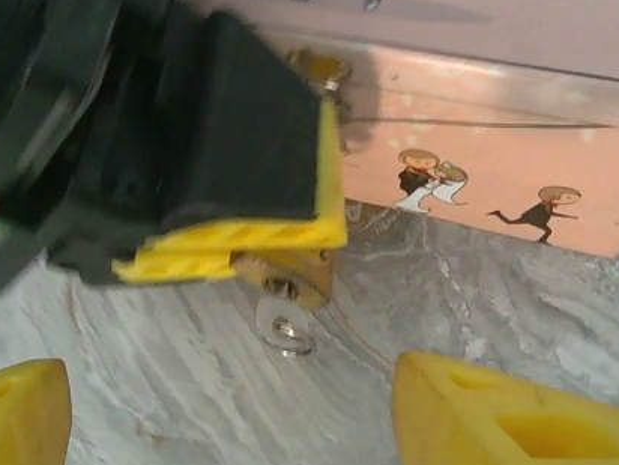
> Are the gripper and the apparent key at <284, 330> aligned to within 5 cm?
No.
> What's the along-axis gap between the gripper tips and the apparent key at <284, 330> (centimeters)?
10.0 cm.
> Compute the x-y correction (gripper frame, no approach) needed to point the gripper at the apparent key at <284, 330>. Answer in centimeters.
2.1 cm to the right; 7.6 cm down.
